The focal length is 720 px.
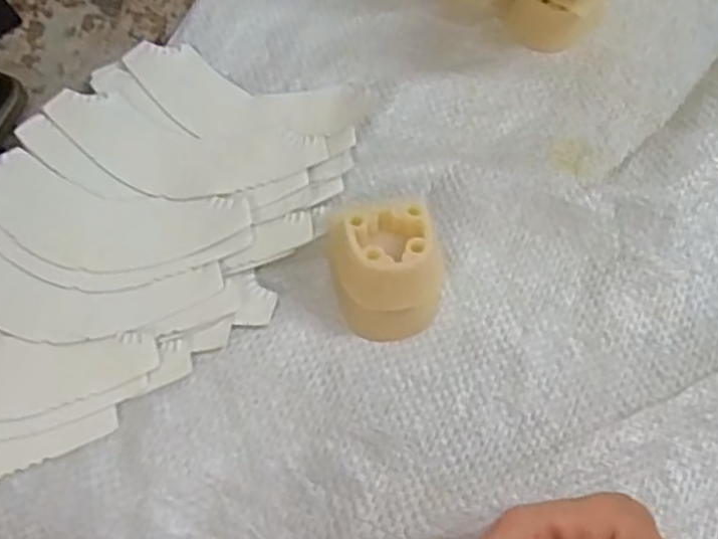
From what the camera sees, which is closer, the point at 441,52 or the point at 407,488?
the point at 407,488

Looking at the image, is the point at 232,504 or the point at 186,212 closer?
the point at 232,504

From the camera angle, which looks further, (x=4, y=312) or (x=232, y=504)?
(x=4, y=312)

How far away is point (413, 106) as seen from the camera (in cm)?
31.5

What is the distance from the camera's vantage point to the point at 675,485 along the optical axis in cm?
24.5

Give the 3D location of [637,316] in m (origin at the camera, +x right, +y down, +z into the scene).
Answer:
(0.108, 0.018, 0.273)

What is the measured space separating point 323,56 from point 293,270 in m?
0.10

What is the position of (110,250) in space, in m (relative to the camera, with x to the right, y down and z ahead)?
(-0.096, -0.007, 0.283)

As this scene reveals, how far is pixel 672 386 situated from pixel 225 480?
0.16 metres

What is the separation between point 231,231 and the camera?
287 mm

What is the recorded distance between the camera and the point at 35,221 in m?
0.28

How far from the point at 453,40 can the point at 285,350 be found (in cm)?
16.6

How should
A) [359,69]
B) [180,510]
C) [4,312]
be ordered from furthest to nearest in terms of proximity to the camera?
1. [359,69]
2. [4,312]
3. [180,510]

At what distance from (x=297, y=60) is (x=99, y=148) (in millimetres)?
95

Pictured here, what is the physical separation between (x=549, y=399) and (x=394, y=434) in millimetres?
59

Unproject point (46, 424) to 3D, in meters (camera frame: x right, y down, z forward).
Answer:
(-0.110, 0.055, 0.259)

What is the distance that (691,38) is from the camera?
1.064 ft

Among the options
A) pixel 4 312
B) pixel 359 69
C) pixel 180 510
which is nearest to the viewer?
pixel 180 510

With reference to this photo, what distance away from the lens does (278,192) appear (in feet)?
0.96

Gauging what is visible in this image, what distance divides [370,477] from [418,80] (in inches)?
6.77

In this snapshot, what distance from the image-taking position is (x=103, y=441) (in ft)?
0.84

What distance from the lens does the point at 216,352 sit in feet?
0.88

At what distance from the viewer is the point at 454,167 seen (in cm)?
29.7
